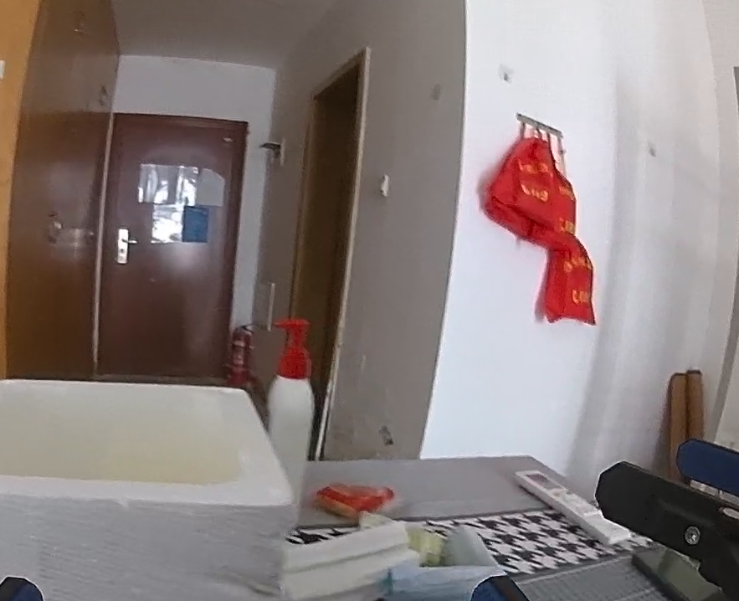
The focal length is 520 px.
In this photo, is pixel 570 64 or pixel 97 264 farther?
pixel 97 264

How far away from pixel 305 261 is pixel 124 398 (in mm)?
2668

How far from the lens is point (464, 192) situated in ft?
5.123

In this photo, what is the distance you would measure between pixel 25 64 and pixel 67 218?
41.88 inches

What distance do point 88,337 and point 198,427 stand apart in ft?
10.840

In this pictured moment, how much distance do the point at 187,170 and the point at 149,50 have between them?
40.97 inches

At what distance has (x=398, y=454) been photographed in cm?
172.7

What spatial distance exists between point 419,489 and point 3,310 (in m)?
1.211

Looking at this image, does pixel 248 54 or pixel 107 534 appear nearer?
pixel 107 534

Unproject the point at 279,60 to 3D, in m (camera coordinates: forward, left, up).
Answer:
(3.686, 0.577, 1.899)

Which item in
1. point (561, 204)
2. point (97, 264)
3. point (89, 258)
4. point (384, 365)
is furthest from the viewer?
point (97, 264)

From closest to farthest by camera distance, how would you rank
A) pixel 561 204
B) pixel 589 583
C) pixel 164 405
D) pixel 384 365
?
1. pixel 164 405
2. pixel 589 583
3. pixel 561 204
4. pixel 384 365

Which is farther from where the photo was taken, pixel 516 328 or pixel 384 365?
pixel 384 365

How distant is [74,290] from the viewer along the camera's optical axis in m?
2.407

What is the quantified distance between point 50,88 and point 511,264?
1644 mm

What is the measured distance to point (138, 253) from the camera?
357.7cm

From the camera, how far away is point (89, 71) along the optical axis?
215.9 cm

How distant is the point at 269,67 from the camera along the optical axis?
384.5 centimetres

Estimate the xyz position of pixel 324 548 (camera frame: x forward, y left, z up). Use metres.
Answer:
(0.402, 0.034, -0.210)

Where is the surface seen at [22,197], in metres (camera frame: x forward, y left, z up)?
(1.262, 0.983, 0.366)

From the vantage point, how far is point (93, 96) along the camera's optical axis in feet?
7.841

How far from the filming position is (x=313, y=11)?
111.46 inches

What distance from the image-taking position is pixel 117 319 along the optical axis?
3542 millimetres
